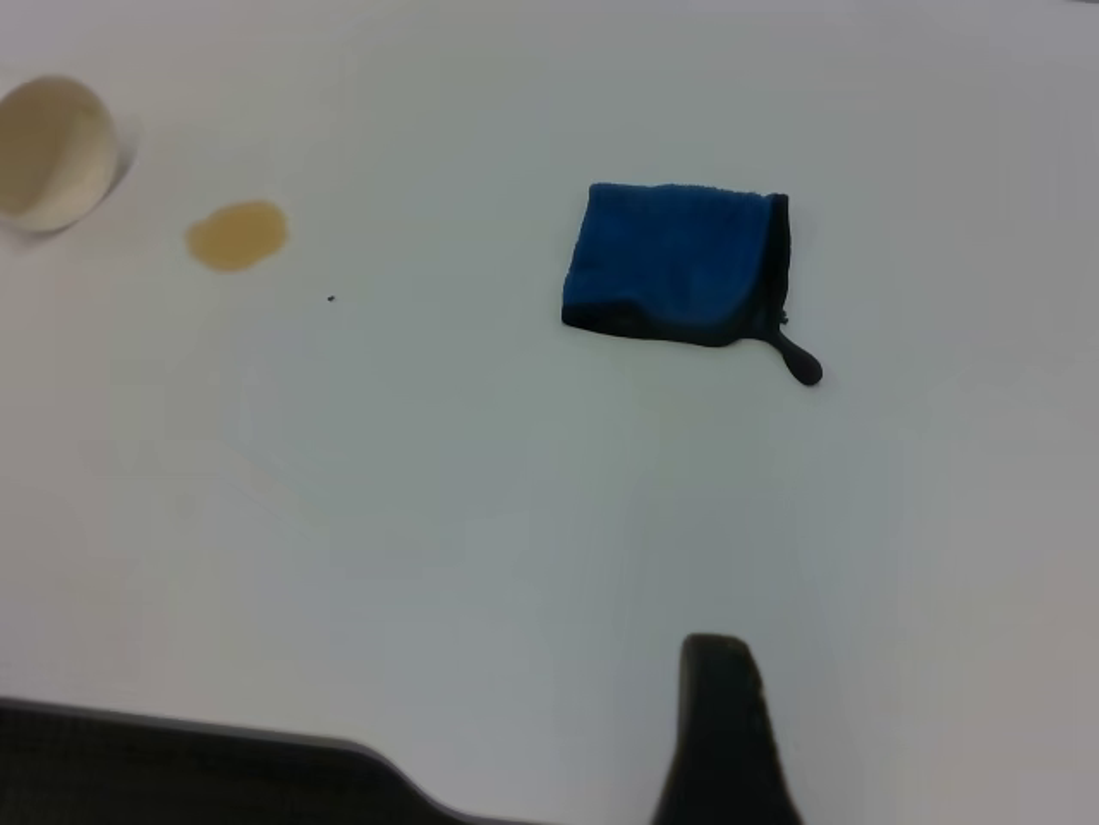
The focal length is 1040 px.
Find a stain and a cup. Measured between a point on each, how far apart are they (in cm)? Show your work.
Stain: pixel (237, 234), depth ~ 62.4 cm
Cup: pixel (50, 150), depth ~ 63.6 cm
Offset in the image plane ~ 12.7 cm
Depth offset = 63.6 - 62.4 = 1.2 cm
Straight-line distance = sqrt(offset in the image plane**2 + depth offset**2) = sqrt(12.7**2 + 1.2**2) = 12.8 cm
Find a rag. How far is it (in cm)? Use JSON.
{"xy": [677, 263], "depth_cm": 59.6}
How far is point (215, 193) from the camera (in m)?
0.641
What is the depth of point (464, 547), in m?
0.516
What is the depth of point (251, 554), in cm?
51.5
